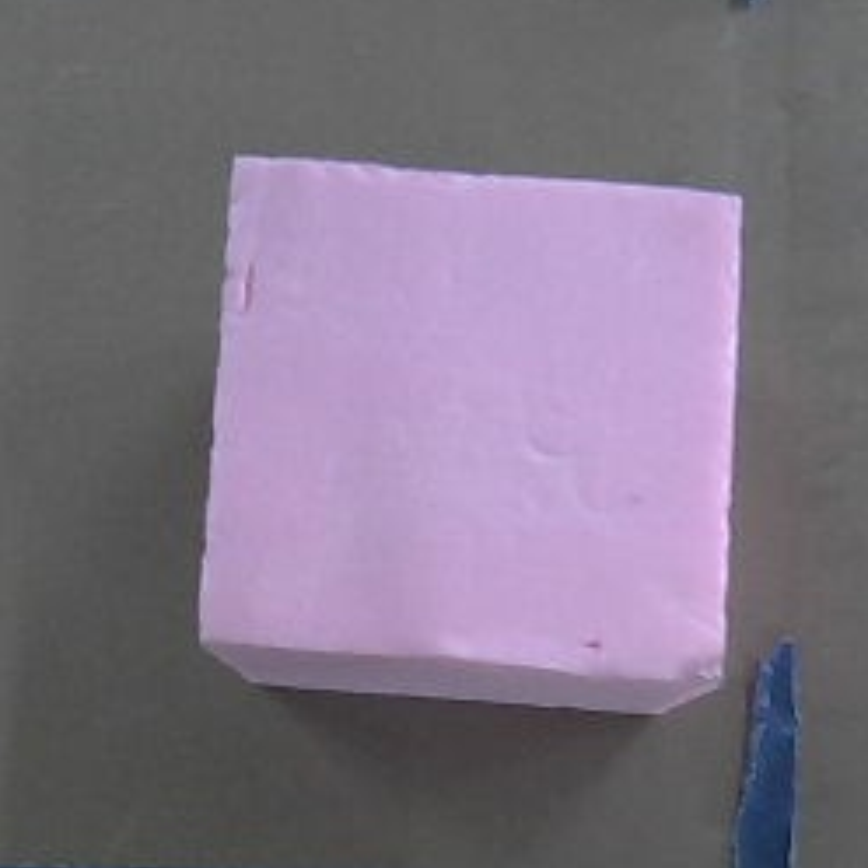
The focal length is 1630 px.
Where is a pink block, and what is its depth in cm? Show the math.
Location: (474, 400)
Endpoints: (213, 417), (730, 456)
Size in pixels = √((730 − 213)² + (456 − 417)²) = 518 px
True size ≈ 6.1 cm
Distance = focal length × true size ÷ size in pixels = 1630 × 6.1 ÷ 518 = 19.2 cm
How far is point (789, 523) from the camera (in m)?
0.253
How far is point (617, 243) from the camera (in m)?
0.196
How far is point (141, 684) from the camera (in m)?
0.246
